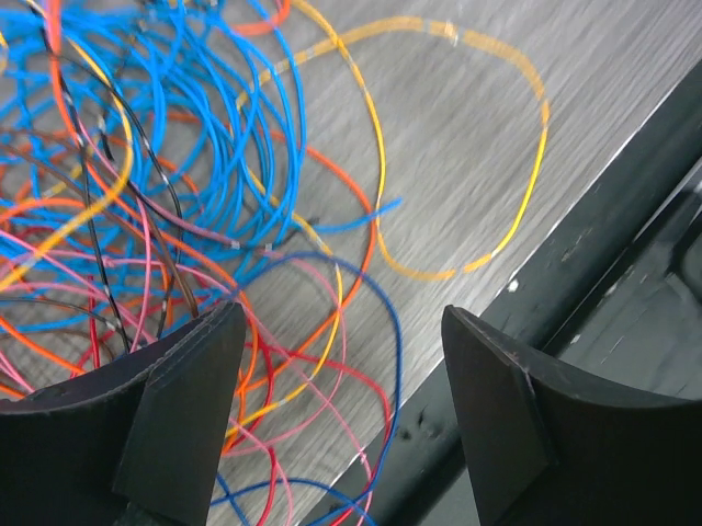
Given the spot at pixel (553, 193) and the spot at pixel (149, 180), return the one closer to the camera. Reply in plain English.
=> The spot at pixel (149, 180) is closest.
Give the 3D distance separating the spot at pixel (119, 258) and the spot at pixel (359, 167). Reply in plain English.
=> About 10.1 cm, straight-line.
Has the spot at pixel (119, 258) got more than 8 cm of space between it and the camera? (yes/no)
=> yes
Distance of the spot at pixel (479, 176) from the lens? Reply in plain English.
=> I'd estimate 19.3 cm.
is the spot at pixel (359, 167) closer than 24 cm to the camera
(yes/no)
=> yes
Distance of the spot at pixel (276, 465) from the lens? Reply in plain English.
=> Estimated at 17.8 cm.
Using depth, how far is the spot at pixel (553, 193) from the spot at pixel (149, 180)? Reply in plain English.
=> Just about 17.6 cm.
